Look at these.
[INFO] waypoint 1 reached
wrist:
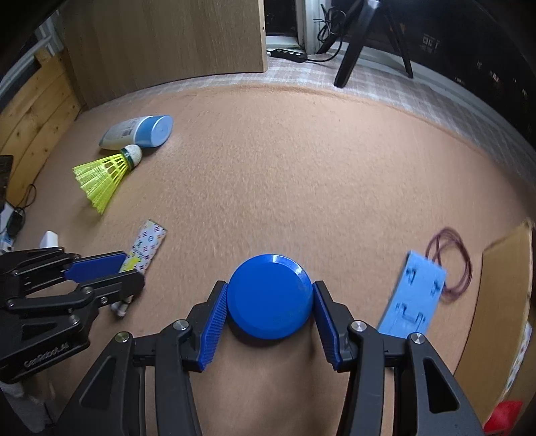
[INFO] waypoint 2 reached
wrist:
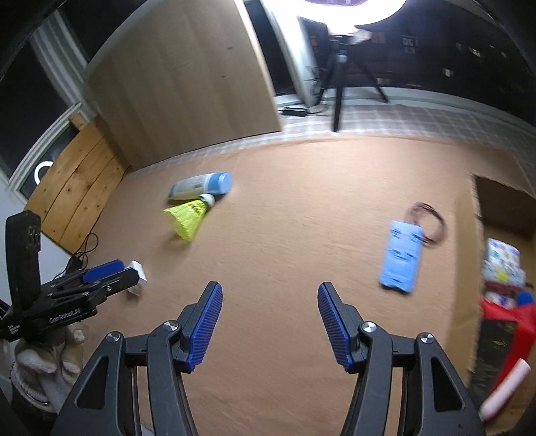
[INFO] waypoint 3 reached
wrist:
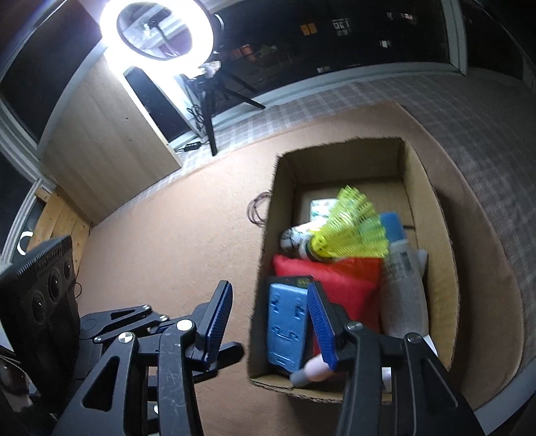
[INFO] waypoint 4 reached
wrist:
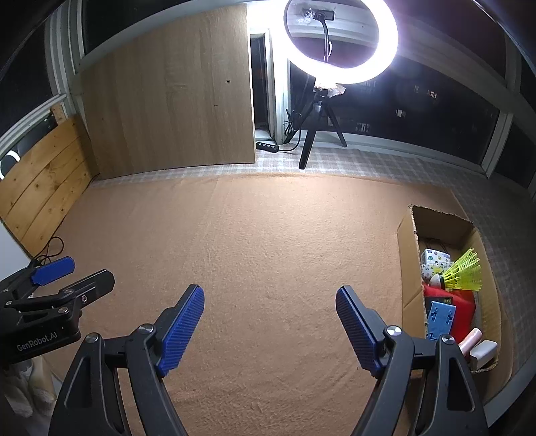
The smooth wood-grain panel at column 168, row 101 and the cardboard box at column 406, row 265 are 56 centimeters apart.
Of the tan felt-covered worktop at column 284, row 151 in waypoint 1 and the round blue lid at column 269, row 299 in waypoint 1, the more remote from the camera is the tan felt-covered worktop.
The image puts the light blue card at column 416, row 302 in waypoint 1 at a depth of 10 centimeters.
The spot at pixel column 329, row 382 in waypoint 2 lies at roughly 14 centimeters from the camera.
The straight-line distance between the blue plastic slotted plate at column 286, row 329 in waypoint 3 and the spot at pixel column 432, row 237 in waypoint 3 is 16 centimeters.
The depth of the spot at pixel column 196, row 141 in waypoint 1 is 18 centimeters.
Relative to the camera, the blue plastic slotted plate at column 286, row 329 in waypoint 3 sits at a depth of 15 centimeters.
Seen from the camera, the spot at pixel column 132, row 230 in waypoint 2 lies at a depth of 38 centimeters.
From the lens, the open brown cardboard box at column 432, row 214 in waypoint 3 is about 15 centimeters away.
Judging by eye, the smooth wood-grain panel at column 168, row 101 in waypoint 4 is 36 centimeters from the camera.
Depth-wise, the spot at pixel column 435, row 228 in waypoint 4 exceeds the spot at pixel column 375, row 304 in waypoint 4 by 4 centimeters.
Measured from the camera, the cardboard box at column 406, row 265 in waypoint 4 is 24 centimeters away.
